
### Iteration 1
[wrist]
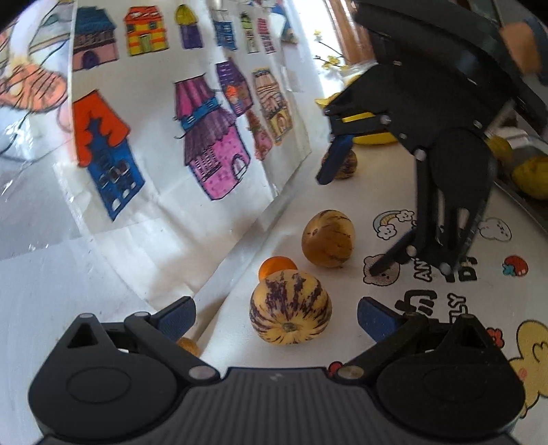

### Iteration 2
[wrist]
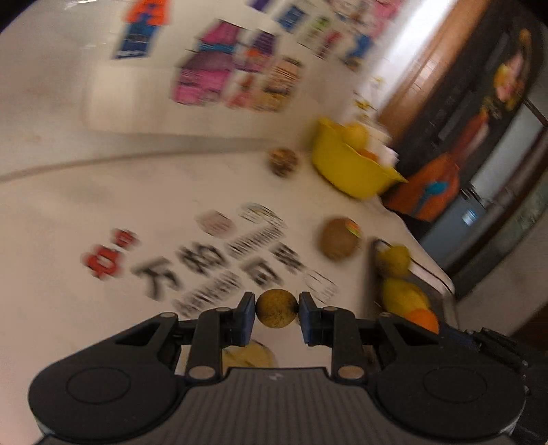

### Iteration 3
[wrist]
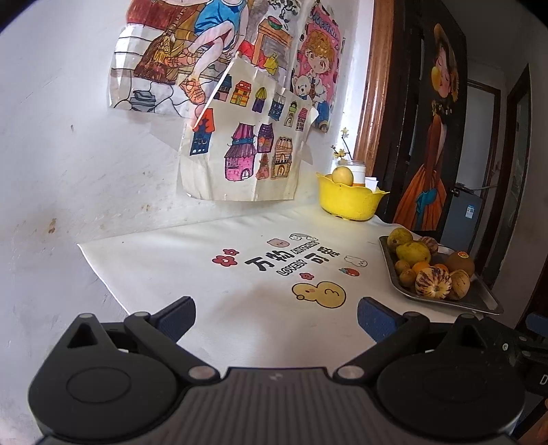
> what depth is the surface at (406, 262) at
~37.5 cm
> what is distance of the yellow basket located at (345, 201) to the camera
~64.2 cm
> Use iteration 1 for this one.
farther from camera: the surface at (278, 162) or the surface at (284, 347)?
the surface at (278, 162)
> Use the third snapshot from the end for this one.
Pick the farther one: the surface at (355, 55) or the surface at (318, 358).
the surface at (355, 55)
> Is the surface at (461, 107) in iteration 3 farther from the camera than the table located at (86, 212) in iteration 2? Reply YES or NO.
YES
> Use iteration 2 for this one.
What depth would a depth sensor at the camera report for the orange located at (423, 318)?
~23.5 cm
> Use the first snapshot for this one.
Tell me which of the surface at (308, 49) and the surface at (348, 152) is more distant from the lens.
the surface at (308, 49)
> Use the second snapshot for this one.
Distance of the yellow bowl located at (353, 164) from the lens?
~43.6 cm
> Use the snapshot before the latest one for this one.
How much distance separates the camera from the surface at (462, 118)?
~68.0 cm
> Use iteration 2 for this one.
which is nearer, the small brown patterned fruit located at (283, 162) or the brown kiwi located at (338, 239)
the brown kiwi
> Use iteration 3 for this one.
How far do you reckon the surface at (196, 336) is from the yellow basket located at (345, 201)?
~54.6 cm
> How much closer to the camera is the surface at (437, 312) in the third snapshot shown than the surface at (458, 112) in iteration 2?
37.6 cm
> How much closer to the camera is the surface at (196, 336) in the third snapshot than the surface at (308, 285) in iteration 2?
7.6 cm
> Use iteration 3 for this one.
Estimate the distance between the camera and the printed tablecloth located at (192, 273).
~26.9 cm
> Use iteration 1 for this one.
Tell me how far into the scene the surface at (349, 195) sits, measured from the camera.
~31.3 cm
